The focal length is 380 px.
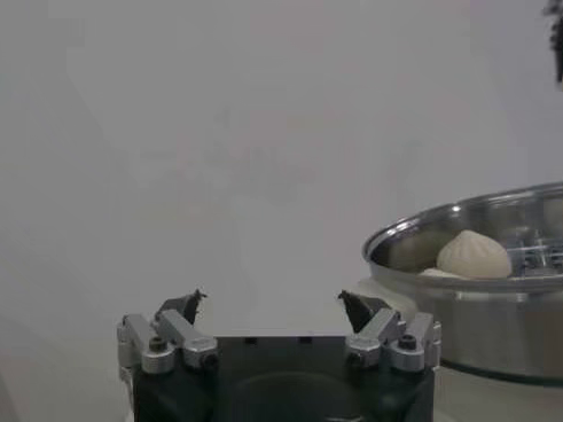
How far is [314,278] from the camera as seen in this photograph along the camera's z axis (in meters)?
0.676

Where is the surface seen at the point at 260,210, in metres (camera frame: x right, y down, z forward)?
(-0.037, -0.001, 0.645)

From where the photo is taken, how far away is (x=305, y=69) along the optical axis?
0.623 meters

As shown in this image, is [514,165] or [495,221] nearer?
[495,221]

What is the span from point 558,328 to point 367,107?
463 mm

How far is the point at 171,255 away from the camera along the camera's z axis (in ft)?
2.075

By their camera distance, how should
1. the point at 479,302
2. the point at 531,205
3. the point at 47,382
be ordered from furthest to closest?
the point at 47,382, the point at 531,205, the point at 479,302

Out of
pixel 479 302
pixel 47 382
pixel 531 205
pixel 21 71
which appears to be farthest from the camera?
pixel 47 382

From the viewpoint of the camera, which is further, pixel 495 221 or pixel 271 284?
pixel 271 284

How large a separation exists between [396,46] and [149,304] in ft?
1.975

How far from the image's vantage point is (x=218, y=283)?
0.652m

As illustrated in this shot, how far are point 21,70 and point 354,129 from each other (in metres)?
0.544

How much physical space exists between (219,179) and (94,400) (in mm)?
459

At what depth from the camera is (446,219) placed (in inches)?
18.98

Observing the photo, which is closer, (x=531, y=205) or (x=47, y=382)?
(x=531, y=205)

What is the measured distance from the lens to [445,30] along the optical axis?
2.115ft

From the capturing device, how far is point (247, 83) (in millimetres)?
612

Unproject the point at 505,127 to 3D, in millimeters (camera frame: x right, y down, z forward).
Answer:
(385, -144, 682)

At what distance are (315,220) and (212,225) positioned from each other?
178 mm

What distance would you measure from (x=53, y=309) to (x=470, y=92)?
2.636ft

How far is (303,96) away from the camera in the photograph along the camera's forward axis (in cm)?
62.8

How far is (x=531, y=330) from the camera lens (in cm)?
26.4

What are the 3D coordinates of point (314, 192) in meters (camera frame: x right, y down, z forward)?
(0.055, -0.032, 0.654)
